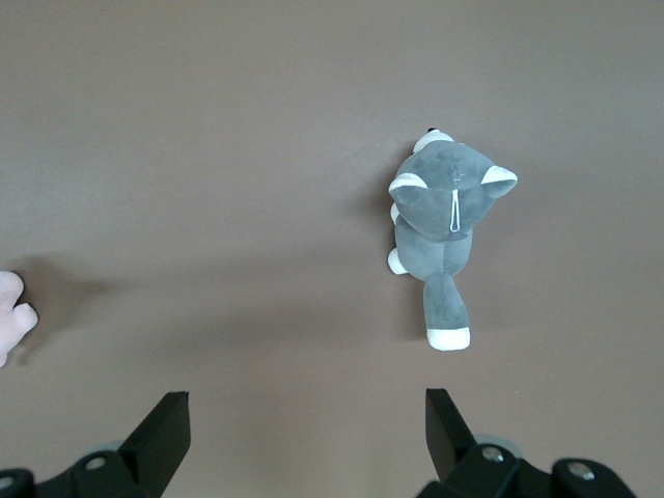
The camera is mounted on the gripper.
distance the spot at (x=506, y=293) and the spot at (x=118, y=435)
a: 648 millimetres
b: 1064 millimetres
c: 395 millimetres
a
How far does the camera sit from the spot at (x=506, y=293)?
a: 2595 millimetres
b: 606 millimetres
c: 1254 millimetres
b
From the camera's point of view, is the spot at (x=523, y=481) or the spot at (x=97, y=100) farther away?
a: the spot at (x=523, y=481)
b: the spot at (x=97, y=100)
b
